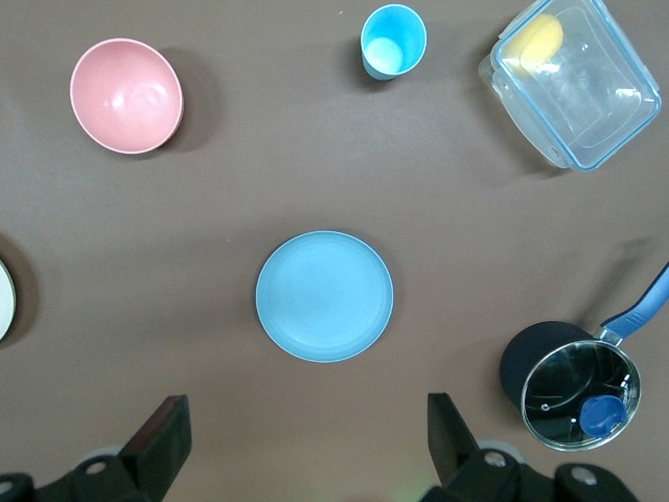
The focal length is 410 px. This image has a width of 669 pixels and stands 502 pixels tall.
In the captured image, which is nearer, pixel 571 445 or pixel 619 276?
pixel 571 445

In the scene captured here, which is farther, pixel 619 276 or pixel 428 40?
pixel 619 276

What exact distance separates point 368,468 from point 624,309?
1.581ft

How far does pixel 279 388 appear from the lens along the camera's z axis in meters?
0.64

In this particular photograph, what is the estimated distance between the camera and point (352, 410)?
647 millimetres

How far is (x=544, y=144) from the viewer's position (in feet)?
1.69

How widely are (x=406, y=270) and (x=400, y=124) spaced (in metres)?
0.21

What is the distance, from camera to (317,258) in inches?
23.38

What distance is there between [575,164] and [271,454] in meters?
0.62

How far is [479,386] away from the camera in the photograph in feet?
2.12

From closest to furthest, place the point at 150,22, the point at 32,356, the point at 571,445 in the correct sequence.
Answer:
the point at 150,22
the point at 571,445
the point at 32,356

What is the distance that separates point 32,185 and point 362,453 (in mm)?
642

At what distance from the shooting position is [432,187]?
581mm

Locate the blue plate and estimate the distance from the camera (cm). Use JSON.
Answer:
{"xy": [325, 296], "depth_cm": 60.4}

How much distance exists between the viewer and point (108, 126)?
52.5cm

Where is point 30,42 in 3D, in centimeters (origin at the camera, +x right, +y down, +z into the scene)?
(-40.4, -27.7, 52.9)

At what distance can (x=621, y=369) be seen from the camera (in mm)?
568

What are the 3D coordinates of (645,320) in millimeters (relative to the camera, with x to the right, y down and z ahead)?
(414, 91, 538)
